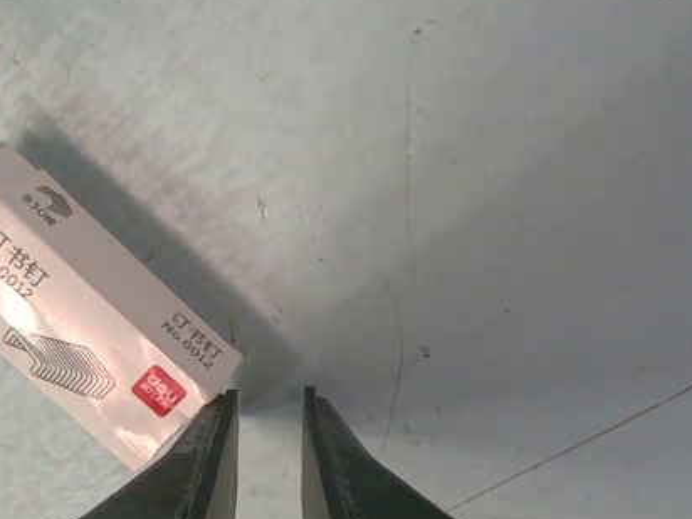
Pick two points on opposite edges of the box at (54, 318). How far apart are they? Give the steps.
Actual span ~ 3.2 cm
Edge pixels: (12, 364), (122, 246)
Apparent span = sqrt((122 - 12)**2 + (364 - 246)**2) = 161 px
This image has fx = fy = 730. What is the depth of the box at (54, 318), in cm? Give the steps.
Depth = focal length * actual span / apparent span = 730 * 3.2 / 161 = 14.5 cm
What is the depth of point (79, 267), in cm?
13.3
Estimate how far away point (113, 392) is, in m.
0.14
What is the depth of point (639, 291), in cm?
12.6
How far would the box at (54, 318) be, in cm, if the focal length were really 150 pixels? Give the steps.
Depth = focal length * actual span / apparent span = 150 * 3.2 / 161 = 3.0 cm
